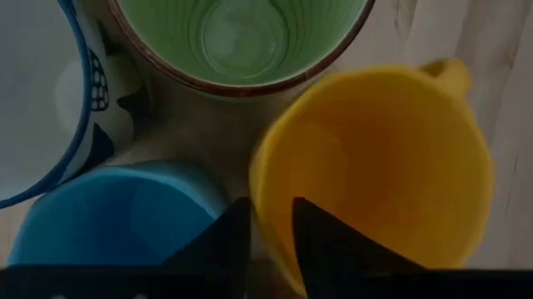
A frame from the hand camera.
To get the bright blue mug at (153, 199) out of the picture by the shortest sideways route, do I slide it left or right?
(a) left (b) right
a
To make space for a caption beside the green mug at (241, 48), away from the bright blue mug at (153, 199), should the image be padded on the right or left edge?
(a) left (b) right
b
